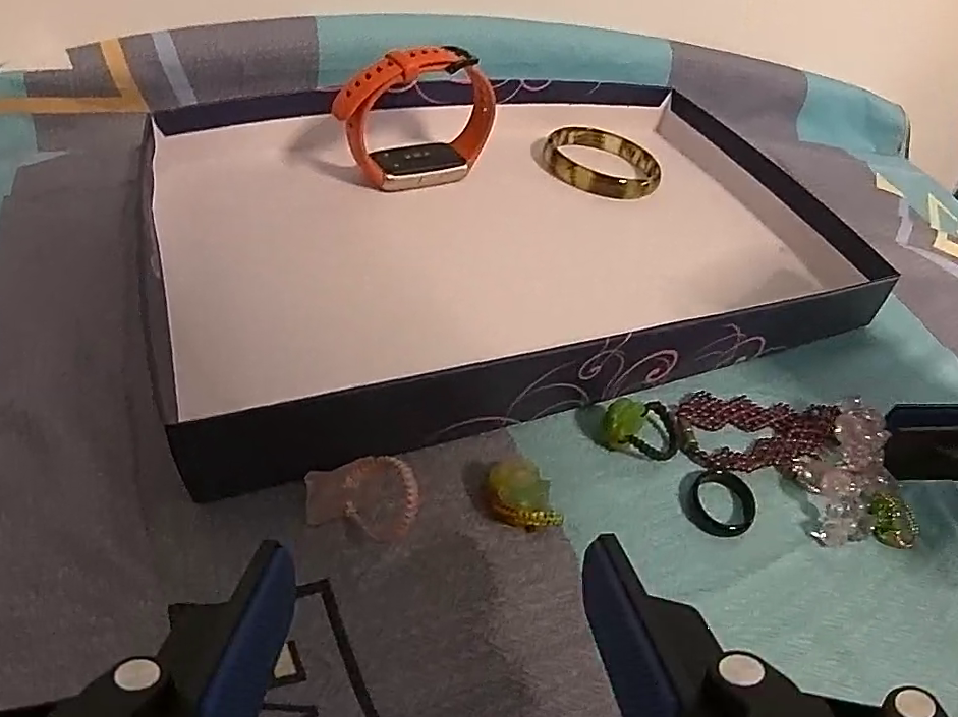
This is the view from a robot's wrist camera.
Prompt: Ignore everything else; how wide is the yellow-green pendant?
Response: 0.7in

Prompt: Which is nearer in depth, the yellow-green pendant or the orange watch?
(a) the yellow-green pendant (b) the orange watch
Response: a

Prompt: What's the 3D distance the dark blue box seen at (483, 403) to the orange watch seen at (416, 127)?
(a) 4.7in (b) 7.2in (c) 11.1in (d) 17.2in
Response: b

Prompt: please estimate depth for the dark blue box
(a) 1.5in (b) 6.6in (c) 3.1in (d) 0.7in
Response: b

